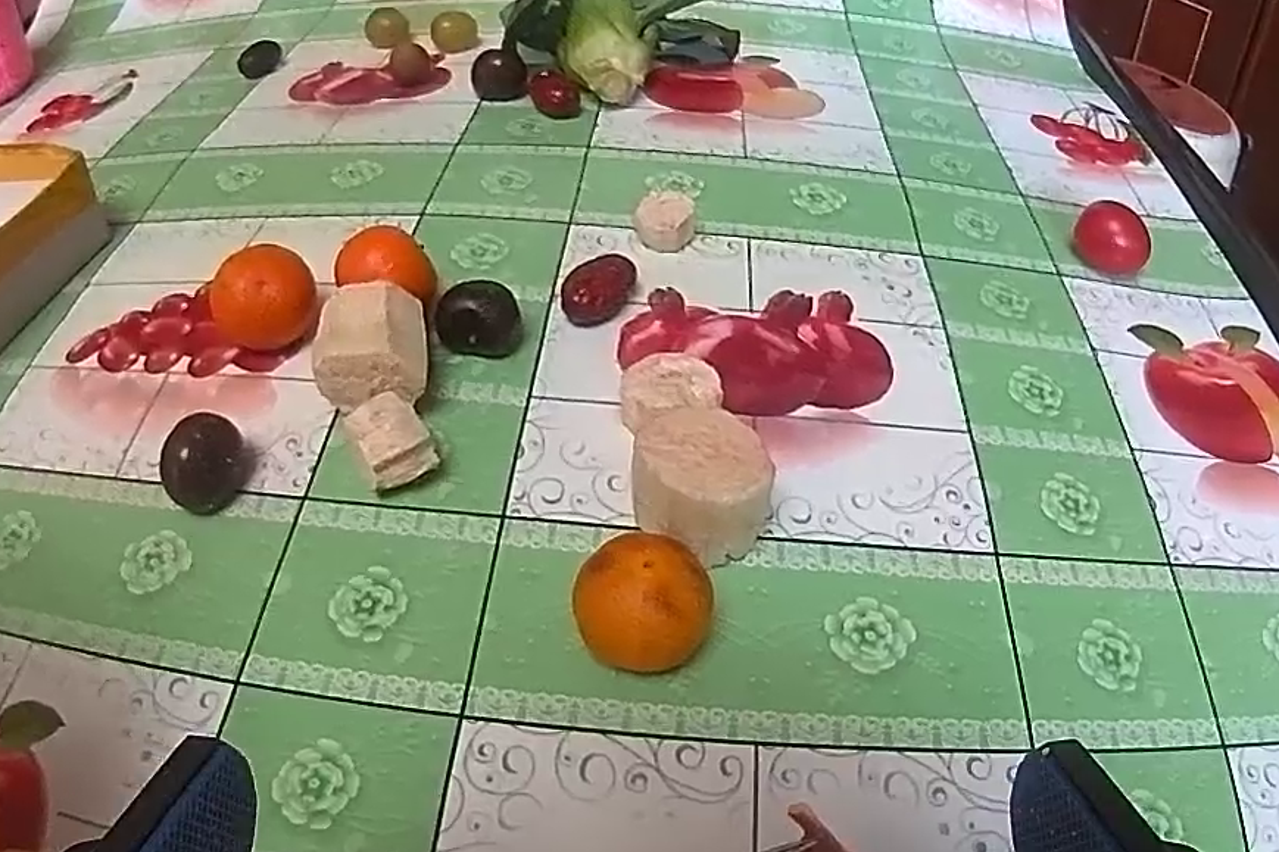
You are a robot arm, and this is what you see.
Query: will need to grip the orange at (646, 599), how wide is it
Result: The orange at (646, 599): about 31 mm.
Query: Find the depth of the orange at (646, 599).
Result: 194 mm or so.
